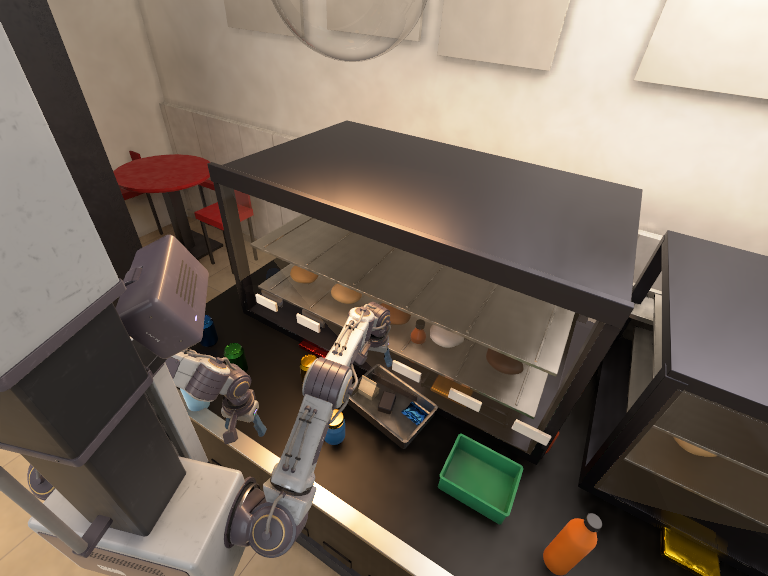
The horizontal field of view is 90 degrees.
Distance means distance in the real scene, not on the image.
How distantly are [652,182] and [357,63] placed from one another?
177.1 cm

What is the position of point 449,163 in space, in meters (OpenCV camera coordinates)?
(0.241, -0.458, 1.409)

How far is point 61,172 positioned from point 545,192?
1.24 meters

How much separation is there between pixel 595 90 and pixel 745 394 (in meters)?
1.58

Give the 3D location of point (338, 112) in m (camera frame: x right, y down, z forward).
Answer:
(-0.307, -1.184, 2.584)

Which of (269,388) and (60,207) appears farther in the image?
(269,388)

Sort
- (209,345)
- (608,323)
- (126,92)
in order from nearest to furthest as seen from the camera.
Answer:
(608,323)
(209,345)
(126,92)

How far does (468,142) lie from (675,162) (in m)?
1.02

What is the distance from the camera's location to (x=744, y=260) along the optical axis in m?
1.18

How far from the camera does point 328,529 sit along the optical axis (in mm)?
1483

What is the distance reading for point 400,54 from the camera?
218.5cm

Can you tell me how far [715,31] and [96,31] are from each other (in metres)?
3.78

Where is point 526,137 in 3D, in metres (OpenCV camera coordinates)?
(0.771, -0.814, 2.073)

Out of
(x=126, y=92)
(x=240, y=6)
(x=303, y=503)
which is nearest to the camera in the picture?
(x=303, y=503)

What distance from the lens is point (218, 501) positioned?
0.65 metres

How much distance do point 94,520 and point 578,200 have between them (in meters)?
1.38

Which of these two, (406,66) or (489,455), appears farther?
(406,66)

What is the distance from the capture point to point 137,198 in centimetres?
352.5

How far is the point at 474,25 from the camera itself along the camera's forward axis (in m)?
1.90

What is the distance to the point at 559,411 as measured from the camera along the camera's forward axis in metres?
1.02

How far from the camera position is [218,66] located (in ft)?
9.54

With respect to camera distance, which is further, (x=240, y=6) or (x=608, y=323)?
(x=240, y=6)

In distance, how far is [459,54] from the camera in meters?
2.00
